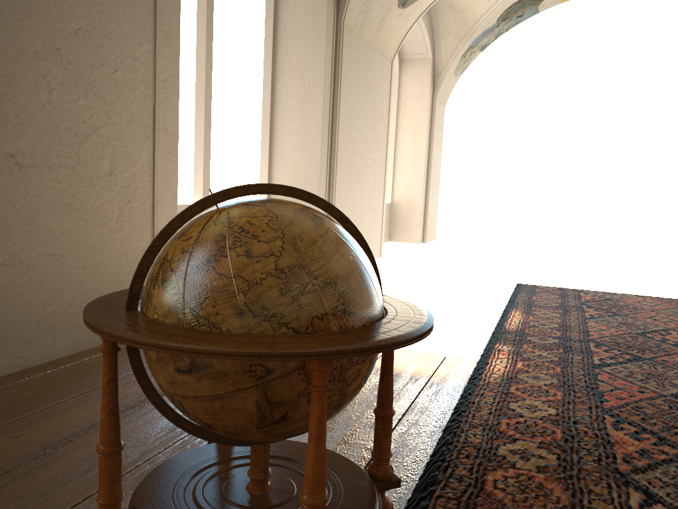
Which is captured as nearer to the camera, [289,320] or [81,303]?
[289,320]

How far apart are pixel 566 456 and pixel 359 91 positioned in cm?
868

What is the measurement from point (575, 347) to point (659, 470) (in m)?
2.67

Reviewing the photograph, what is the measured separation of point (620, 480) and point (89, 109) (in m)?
4.51

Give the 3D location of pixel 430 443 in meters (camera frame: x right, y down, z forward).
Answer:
(0.53, 1.03, 3.42)

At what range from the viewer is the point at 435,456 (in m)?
3.18

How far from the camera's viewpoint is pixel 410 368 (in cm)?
487

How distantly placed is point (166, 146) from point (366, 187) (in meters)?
6.28

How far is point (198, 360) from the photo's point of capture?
1835mm

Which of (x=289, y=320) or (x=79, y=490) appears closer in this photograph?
(x=289, y=320)

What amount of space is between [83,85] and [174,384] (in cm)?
357

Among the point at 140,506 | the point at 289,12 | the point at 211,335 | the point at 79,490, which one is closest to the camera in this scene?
the point at 211,335

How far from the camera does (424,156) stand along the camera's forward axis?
16.8 m

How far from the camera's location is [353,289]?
1965 millimetres

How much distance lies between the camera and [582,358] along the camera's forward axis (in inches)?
211

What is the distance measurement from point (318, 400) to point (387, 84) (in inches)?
450

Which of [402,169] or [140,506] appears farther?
[402,169]

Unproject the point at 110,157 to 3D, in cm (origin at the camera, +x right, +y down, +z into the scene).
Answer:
(-194, -92, 499)

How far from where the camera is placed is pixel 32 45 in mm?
4161

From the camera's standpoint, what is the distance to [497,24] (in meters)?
16.5

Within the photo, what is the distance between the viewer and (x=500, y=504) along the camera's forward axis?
8.97ft

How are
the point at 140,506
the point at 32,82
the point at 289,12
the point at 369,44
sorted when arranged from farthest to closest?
the point at 369,44 → the point at 289,12 → the point at 32,82 → the point at 140,506

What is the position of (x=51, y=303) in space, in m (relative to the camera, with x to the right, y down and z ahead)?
(-2.22, 0.29, 4.54)
